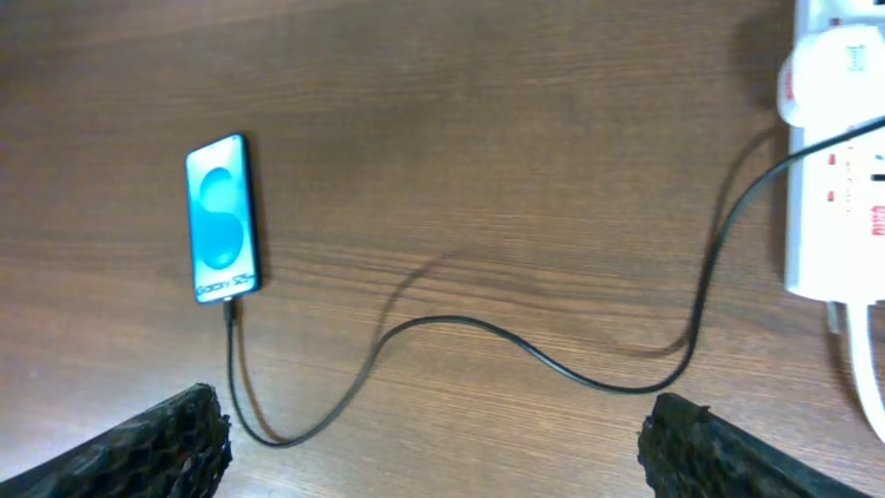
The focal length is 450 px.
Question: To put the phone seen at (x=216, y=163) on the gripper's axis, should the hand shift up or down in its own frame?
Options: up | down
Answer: down

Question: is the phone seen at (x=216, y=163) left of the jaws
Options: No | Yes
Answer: Yes

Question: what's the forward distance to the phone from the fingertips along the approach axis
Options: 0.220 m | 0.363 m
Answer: 0.363 m

